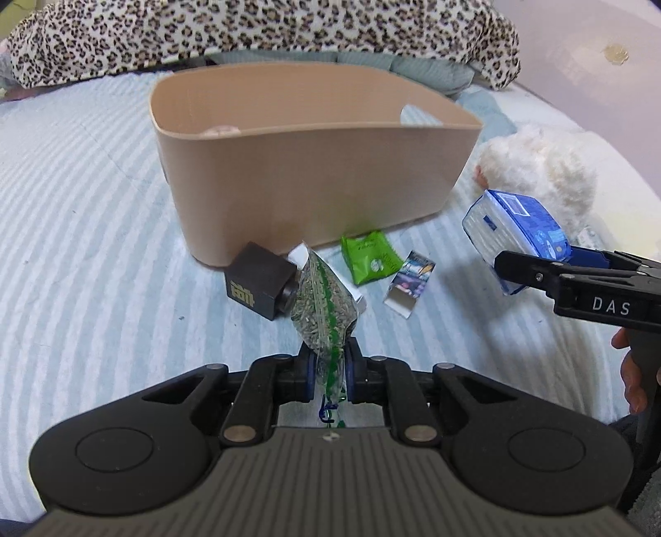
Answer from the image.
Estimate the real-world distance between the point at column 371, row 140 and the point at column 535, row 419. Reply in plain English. Taking depth into account, the point at column 371, row 140 and the point at column 535, row 419 are 185 mm apart.
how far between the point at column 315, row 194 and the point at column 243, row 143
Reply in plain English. The point at column 243, row 143 lies at a distance from the point at column 315, row 194 of about 69 mm.
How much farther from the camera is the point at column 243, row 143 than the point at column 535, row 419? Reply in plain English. From the viewpoint, the point at column 243, row 143 is farther than the point at column 535, row 419 by approximately 99 mm.
